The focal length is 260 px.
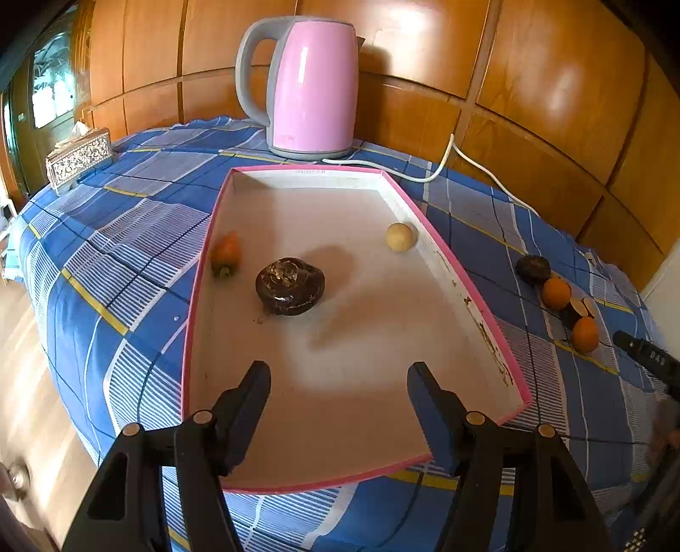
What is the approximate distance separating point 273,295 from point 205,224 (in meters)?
0.139

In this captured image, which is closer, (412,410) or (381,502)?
(381,502)

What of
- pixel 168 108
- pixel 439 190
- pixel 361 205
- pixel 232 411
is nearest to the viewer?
pixel 232 411

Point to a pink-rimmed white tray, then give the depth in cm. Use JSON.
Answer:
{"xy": [382, 311], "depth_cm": 18.3}

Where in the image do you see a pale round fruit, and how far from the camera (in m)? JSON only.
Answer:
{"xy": [399, 237], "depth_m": 0.220}

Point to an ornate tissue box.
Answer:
(78,159)

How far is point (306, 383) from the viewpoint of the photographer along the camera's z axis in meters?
0.141

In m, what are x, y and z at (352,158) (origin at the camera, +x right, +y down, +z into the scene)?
(0.023, -0.228, 0.388)

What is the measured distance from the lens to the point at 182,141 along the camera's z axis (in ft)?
1.400

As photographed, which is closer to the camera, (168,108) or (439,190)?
(439,190)

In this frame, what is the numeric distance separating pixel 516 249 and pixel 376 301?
26.4 cm

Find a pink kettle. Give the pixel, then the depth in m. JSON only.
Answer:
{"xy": [312, 85], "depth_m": 0.275}

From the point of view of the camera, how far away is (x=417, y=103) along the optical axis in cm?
39.3

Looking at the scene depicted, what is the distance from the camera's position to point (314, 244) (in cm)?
22.2

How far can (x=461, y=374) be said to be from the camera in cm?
15.7

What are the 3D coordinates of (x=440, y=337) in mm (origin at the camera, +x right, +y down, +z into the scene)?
(72, 30, 174)

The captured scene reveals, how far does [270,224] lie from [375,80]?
0.413m

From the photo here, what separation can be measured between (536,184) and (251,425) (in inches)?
24.55

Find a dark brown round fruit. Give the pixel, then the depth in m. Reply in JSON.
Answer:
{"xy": [290, 286], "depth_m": 0.156}

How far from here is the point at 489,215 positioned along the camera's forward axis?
1.150 feet

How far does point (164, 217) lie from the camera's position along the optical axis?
0.232 m

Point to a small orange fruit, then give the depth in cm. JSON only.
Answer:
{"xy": [227, 254], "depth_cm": 17.5}

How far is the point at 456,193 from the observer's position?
373 mm
